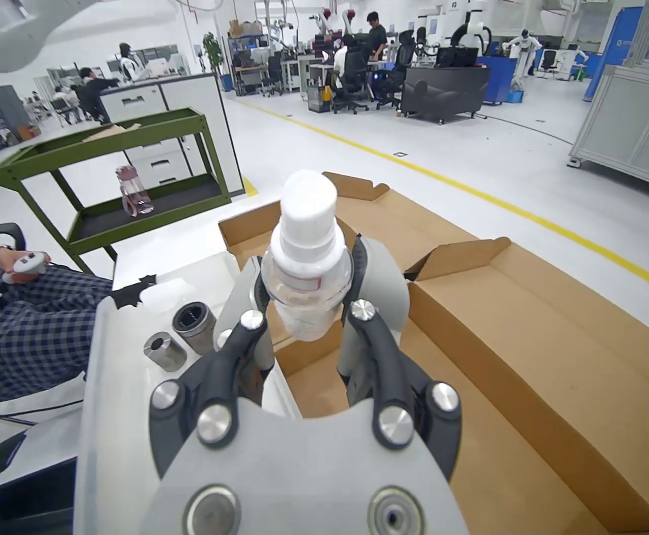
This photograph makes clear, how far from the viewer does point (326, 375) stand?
1.050ft

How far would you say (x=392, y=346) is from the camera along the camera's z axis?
7.7 centimetres

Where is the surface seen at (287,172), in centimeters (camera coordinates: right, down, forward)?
(-29.4, -83.6, 239.3)

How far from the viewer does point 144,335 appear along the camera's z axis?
391 mm

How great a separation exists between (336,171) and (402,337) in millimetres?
2161

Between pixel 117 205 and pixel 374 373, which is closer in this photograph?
pixel 374 373

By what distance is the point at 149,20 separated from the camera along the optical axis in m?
4.684

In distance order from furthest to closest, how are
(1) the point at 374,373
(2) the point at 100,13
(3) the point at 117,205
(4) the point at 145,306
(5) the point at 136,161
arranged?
(2) the point at 100,13 > (5) the point at 136,161 > (3) the point at 117,205 > (4) the point at 145,306 > (1) the point at 374,373

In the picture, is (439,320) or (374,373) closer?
(374,373)

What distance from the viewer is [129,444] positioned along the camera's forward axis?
0.279 meters

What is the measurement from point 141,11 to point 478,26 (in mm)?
6398

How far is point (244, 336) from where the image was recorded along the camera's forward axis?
0.266 ft

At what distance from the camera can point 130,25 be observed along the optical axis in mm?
4578

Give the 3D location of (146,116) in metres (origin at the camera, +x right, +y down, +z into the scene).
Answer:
(-0.743, -0.609, 1.016)

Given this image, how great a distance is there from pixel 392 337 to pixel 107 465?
0.401 m

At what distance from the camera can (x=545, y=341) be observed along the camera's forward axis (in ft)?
0.921

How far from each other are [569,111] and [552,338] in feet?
19.207

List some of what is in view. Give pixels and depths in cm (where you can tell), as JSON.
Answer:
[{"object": "metal cylinder", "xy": [163, 351], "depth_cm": 31.8}, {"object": "dark ring sleeve", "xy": [193, 320]}]
